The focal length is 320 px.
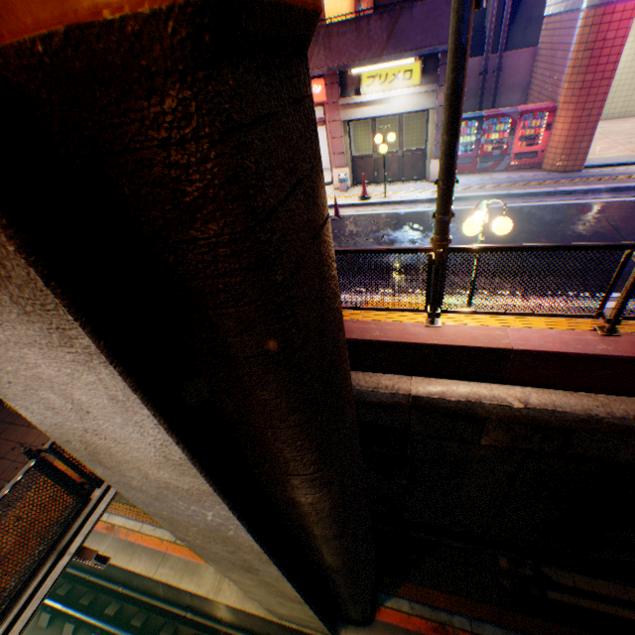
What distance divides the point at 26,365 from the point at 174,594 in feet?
36.6

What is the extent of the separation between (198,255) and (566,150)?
14.7 m

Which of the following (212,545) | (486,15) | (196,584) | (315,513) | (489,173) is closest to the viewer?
(315,513)

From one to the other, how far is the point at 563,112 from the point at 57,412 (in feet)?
50.7

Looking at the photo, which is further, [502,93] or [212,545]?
[502,93]

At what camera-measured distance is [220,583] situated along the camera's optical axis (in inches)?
344

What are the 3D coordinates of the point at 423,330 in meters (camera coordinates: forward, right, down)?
(5.04, 1.68, 0.21)

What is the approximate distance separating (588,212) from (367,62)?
27.6ft

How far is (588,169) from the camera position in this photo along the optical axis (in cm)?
1160

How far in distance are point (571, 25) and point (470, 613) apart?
17203 millimetres

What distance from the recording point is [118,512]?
10.6 m

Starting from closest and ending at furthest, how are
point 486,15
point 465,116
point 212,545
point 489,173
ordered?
1. point 212,545
2. point 465,116
3. point 489,173
4. point 486,15

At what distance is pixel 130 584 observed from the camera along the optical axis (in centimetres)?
994

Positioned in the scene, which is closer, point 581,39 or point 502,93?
point 581,39

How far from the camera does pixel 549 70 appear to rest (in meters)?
11.8

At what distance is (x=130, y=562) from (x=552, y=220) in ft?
53.3

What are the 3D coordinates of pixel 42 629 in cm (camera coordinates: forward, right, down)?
(954, -827, 938)

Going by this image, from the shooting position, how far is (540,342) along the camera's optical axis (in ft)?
14.8

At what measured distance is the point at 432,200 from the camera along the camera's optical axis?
11.9 meters

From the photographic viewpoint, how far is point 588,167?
11.6m

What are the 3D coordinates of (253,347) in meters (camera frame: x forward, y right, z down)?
(1.93, -0.39, 0.18)

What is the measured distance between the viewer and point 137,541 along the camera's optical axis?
32.4 feet

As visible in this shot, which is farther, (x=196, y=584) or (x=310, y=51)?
(x=310, y=51)
